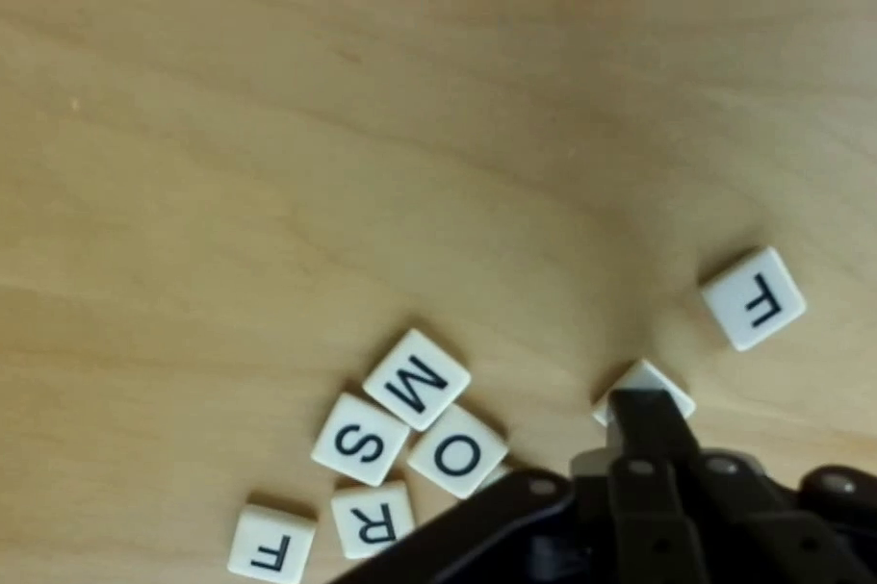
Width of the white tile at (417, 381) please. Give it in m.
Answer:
Around 0.018 meters.
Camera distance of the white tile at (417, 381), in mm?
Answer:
Around 162 millimeters.
